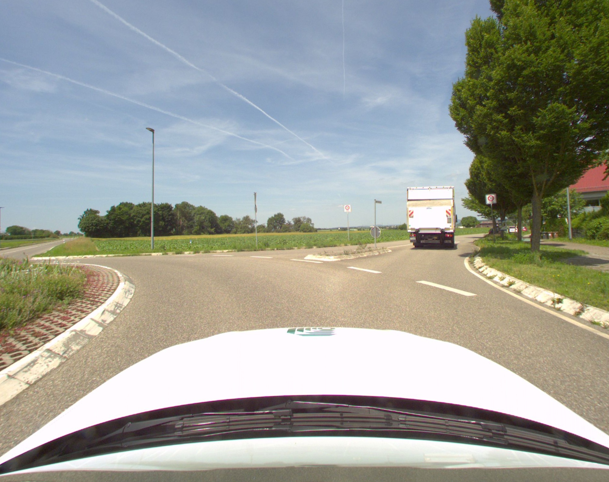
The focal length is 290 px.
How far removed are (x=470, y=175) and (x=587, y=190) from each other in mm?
28182

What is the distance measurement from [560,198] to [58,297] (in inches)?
1784

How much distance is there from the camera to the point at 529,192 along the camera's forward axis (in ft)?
30.1

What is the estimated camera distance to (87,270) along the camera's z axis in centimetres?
896

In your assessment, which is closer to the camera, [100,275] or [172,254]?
[100,275]

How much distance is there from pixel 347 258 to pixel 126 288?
28.1 feet

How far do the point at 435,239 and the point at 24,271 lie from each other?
1923 centimetres

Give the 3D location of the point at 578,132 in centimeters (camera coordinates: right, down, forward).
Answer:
(684, -267, 710)

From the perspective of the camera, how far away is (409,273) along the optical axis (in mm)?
8539

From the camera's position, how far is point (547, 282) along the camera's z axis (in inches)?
215

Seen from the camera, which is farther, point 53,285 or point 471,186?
point 471,186

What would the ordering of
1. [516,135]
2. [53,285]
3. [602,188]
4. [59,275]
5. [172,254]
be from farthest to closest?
[602,188] → [172,254] → [516,135] → [59,275] → [53,285]

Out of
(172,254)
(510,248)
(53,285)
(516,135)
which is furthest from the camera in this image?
(172,254)

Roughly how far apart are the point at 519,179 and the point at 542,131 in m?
1.87

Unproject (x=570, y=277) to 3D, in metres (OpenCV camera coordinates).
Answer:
(5.75, 0.76, 6.41)

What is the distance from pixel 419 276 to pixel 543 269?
3.05 meters

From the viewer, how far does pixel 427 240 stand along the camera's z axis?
1734 centimetres

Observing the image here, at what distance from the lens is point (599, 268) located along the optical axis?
8333 millimetres

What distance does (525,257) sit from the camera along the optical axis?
875 cm

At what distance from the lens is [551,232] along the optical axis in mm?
34915

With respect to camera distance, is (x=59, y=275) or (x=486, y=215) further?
(x=486, y=215)

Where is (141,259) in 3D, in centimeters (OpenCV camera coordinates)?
(-851, 90, 1558)

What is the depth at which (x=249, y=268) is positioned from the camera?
1027cm
